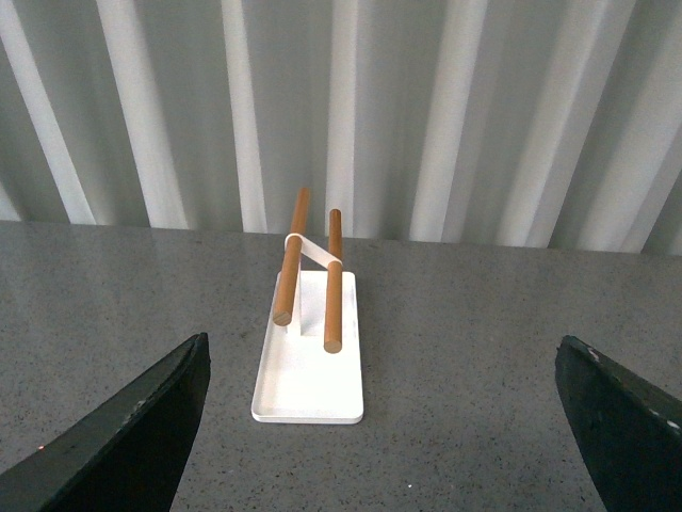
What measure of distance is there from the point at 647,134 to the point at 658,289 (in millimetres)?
226

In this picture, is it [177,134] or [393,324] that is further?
[177,134]

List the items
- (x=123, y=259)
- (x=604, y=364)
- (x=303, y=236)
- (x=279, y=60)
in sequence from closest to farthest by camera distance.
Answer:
(x=604, y=364) → (x=303, y=236) → (x=279, y=60) → (x=123, y=259)

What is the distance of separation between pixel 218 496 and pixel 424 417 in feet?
0.64

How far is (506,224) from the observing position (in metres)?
0.71

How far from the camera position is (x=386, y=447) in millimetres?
376

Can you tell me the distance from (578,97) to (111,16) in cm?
62.3

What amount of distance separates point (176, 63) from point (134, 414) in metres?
0.64

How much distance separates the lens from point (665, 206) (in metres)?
0.68

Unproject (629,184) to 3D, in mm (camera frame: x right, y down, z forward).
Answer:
(437, -119, 639)

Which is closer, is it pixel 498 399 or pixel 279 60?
pixel 498 399

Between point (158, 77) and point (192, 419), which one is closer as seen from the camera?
point (192, 419)

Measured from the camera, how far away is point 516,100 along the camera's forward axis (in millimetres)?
615

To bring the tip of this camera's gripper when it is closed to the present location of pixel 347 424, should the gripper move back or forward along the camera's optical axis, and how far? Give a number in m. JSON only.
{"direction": "forward", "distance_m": 0.295}

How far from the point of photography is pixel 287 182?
0.68 meters

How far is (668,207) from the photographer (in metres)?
0.68

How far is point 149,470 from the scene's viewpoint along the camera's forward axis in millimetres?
74

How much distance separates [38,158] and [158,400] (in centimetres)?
78.2

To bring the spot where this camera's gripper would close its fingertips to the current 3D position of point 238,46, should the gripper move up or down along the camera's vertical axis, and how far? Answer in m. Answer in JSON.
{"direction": "up", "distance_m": 0.301}

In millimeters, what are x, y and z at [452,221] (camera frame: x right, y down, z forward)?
(183, -67, 696)

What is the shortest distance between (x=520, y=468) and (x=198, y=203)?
0.60 metres

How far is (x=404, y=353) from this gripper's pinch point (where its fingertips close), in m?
0.39

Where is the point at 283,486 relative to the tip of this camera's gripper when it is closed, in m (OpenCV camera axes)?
(-0.055, 0.160, 0.240)

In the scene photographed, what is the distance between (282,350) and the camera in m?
0.47

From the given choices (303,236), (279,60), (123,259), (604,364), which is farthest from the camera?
(123,259)

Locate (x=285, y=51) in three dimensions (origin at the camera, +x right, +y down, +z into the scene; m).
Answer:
(-0.076, -0.285, 0.574)

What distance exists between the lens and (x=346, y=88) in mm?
577
